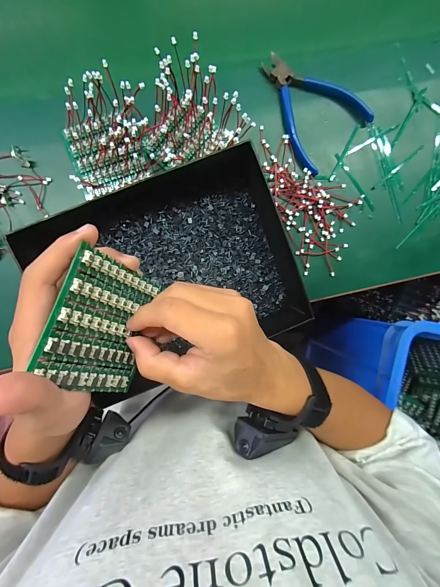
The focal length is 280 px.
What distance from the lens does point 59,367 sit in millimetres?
165

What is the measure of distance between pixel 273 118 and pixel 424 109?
0.206 m

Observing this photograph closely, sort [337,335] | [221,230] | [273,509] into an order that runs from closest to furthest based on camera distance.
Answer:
[273,509] → [221,230] → [337,335]

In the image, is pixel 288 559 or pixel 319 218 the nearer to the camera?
pixel 288 559

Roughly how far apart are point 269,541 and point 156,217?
11.12 inches

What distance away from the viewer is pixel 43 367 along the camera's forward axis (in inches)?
6.14

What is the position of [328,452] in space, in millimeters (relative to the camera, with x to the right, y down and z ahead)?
(110, 162, 283)

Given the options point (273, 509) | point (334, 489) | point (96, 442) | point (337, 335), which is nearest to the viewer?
point (273, 509)

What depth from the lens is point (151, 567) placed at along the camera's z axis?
16.1 centimetres

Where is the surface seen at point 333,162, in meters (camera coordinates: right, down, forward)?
(0.147, -0.169, 0.359)

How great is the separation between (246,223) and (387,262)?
0.697ft

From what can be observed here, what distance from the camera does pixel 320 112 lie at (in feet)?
1.155

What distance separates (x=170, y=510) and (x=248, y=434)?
8.3cm

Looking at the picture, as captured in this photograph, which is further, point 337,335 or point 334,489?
point 337,335

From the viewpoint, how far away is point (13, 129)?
0.324m

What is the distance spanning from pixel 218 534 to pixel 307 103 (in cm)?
44.1

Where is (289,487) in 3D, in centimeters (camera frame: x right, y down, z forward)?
(5.2, 14.5, 20.8)

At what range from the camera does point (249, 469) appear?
0.223 m

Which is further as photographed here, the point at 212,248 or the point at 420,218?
the point at 420,218

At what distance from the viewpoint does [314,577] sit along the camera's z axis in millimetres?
156

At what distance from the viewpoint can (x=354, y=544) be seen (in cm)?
17.4

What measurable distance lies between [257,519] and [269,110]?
41.8 centimetres

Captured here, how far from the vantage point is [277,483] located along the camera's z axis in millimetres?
211
